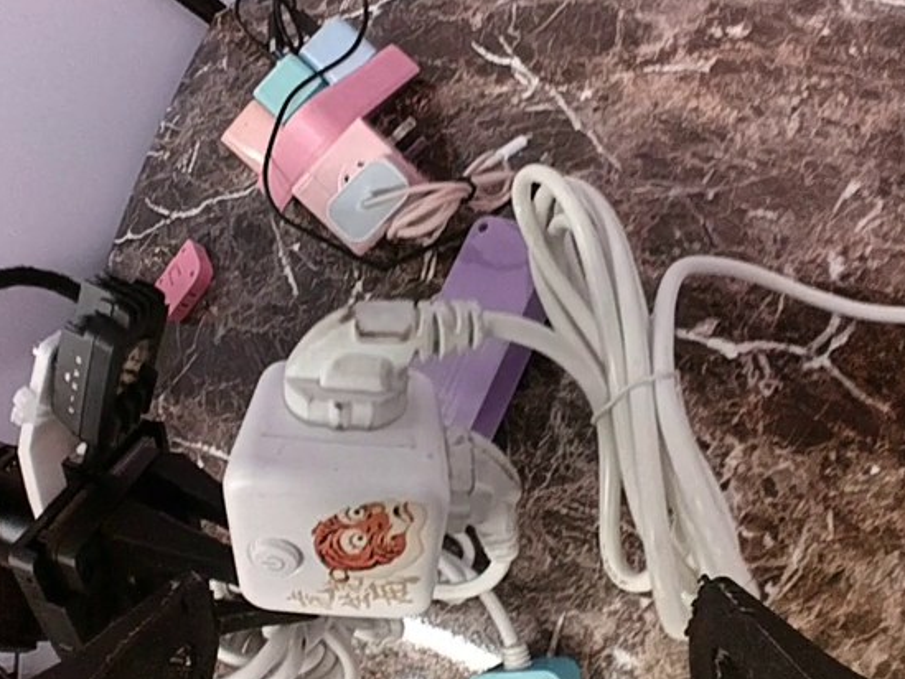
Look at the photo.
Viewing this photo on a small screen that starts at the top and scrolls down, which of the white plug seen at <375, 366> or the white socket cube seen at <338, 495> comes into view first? the white plug
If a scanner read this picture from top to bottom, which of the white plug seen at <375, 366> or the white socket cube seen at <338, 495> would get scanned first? the white plug
